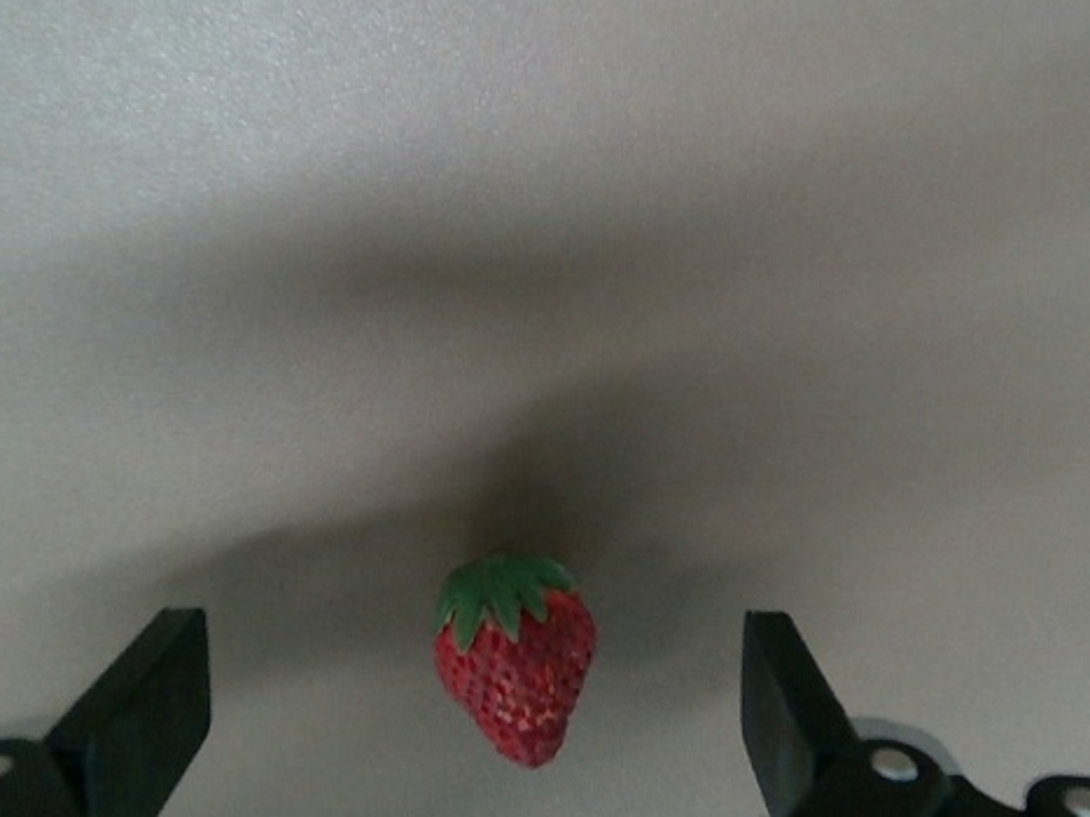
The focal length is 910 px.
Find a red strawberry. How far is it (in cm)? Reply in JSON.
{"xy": [514, 668], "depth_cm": 15.0}
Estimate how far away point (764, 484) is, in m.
0.185
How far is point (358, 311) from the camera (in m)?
0.164
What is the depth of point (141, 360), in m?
0.159
